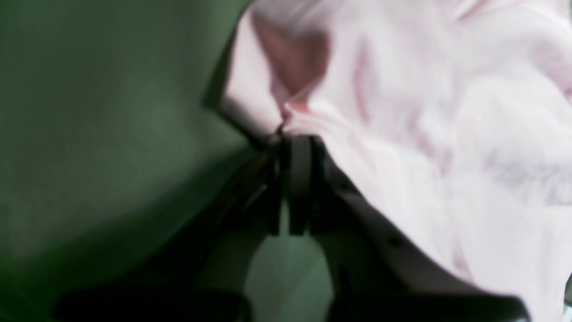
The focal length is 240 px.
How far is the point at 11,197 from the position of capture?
78mm

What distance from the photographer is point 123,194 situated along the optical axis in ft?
0.312

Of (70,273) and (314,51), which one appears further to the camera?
(314,51)

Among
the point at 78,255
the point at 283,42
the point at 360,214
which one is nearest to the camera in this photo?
the point at 360,214

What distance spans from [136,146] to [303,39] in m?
0.088

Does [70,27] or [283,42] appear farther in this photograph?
[283,42]

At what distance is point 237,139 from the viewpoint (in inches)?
4.47

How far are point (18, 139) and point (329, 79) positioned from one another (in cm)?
12.3

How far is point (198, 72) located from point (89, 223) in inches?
2.87

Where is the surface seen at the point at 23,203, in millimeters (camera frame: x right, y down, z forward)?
(-91, 14, 80)

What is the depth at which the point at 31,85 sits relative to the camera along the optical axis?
0.079m

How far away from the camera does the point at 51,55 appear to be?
0.081 metres

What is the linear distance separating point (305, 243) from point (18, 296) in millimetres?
117

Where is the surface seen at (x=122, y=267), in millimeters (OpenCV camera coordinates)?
(-68, 42, 97)

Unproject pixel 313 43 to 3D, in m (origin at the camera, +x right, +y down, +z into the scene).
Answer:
(0.011, -0.058, 0.117)

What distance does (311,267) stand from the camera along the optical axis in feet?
0.463

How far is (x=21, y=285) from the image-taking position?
83 millimetres

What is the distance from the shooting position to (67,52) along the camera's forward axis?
0.083 m

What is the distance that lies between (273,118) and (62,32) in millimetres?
81

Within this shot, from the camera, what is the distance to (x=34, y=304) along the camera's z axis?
0.279 feet

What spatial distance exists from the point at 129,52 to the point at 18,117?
0.041m

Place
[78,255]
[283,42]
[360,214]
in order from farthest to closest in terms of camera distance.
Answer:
[283,42] > [78,255] > [360,214]
